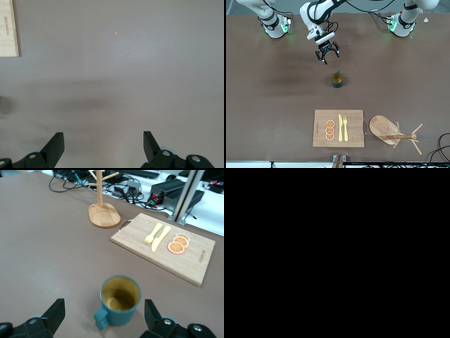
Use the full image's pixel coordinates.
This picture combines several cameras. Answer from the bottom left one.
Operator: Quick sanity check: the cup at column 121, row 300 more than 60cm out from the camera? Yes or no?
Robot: no
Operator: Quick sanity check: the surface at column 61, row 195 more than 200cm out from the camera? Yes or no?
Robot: no
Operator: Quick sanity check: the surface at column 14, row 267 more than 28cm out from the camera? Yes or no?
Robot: yes
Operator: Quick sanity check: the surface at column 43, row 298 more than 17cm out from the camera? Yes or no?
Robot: yes
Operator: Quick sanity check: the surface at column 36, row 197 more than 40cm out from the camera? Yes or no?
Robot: yes
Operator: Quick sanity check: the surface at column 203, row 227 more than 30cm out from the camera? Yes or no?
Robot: yes
